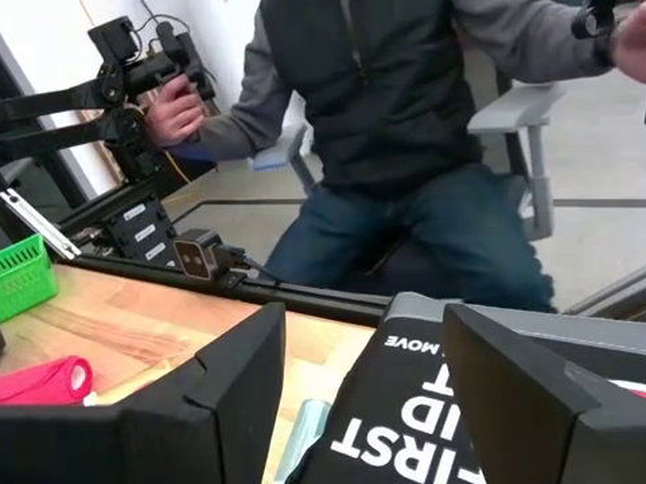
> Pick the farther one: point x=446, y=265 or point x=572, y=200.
Point x=572, y=200
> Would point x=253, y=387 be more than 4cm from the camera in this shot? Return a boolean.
True
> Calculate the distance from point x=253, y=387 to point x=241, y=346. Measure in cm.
About 0.8cm
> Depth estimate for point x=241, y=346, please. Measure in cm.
About 8.0cm
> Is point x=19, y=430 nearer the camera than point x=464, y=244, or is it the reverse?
Point x=19, y=430
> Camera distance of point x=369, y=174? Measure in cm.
About 73.6cm
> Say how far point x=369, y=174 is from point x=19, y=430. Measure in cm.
About 72.0cm
